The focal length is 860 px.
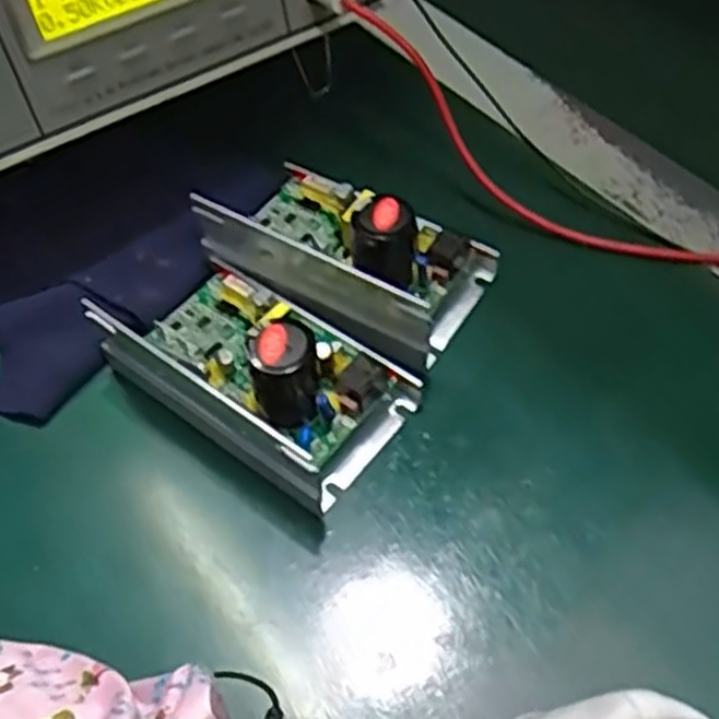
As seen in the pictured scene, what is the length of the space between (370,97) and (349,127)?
0.067ft

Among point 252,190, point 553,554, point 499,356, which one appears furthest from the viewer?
point 252,190

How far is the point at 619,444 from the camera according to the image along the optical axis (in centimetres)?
38.2

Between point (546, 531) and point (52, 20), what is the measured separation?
306mm

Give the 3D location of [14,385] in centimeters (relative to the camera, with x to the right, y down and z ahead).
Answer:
(-16.0, 1.2, 40.1)

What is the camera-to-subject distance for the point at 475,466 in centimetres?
37.6

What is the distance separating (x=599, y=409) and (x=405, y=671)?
14.7 cm

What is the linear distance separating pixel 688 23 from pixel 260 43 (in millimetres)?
1091

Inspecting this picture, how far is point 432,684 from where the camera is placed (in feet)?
1.073

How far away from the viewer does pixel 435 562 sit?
13.78 inches

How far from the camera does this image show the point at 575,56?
1.358m

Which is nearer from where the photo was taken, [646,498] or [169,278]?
[646,498]

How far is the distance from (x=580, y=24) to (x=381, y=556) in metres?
1.207

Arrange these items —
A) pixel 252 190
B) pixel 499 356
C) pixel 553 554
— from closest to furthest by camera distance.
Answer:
pixel 553 554 < pixel 499 356 < pixel 252 190

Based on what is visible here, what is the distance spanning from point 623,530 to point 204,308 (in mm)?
214

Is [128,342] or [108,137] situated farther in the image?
[108,137]

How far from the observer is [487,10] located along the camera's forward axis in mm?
1335

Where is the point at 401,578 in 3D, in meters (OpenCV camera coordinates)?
(0.017, 0.088, 0.346)

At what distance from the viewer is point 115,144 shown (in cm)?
43.1

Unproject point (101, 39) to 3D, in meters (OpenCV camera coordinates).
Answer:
(-0.118, -0.145, 0.392)

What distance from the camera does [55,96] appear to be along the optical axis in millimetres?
391

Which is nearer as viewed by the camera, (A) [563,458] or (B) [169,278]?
(A) [563,458]

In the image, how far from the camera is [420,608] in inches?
13.40
